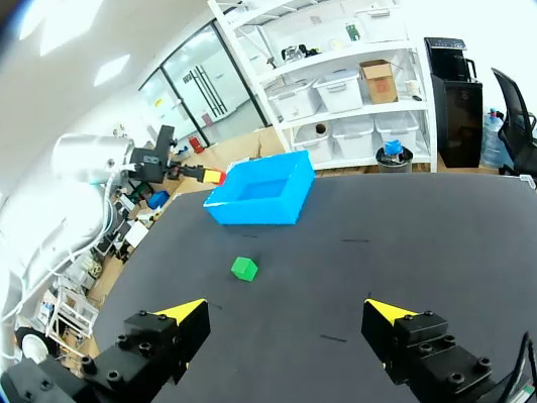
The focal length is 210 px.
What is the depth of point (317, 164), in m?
1.673
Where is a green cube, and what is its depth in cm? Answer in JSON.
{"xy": [244, 268], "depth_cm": 35.1}
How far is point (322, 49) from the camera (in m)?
1.120
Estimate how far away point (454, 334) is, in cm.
17.9
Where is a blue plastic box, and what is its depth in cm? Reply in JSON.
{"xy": [264, 190], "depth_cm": 54.5}
